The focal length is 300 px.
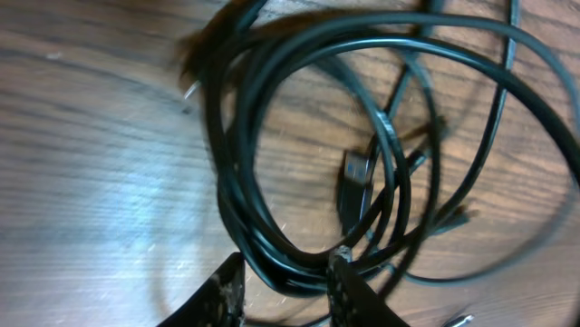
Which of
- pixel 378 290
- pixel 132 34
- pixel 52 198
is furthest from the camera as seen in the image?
pixel 378 290

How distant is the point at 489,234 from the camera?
22.9 cm

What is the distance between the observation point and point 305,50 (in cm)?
10.2

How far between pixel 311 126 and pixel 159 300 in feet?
0.406

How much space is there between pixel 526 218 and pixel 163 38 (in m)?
0.281

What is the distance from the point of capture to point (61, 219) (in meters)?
0.115

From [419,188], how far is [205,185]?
0.120 meters

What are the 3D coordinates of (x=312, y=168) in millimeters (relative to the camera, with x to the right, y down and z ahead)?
(10, 2, 139)

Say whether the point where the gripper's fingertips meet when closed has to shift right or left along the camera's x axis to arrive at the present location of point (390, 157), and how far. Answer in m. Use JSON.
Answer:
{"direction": "right", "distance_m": 0.049}

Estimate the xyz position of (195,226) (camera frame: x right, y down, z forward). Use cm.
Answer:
(-4.5, 2.9, 13.7)

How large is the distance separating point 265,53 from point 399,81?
0.202ft

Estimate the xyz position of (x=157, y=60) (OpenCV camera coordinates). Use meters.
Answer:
(-0.043, -0.034, 0.095)

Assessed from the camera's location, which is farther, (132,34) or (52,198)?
(52,198)

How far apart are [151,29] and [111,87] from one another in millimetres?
23

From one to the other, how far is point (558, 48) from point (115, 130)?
204 millimetres

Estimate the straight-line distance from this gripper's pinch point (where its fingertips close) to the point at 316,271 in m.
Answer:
0.030

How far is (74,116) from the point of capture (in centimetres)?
9.7

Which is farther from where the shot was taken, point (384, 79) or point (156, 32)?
point (384, 79)

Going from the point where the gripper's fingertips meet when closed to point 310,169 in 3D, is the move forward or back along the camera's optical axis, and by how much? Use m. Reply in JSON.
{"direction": "forward", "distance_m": 0.044}

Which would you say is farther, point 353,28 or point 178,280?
point 178,280

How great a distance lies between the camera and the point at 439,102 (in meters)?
0.140

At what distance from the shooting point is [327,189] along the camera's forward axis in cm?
14.9

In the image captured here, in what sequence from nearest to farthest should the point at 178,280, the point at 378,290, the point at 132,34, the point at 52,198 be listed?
1. the point at 132,34
2. the point at 52,198
3. the point at 178,280
4. the point at 378,290

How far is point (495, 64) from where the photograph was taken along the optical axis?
134 millimetres

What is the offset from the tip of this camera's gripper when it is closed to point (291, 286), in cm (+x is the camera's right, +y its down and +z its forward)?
(0.1, 1.9, 3.3)

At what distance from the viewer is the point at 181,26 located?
0.092m

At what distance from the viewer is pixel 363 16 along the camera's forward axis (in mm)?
105
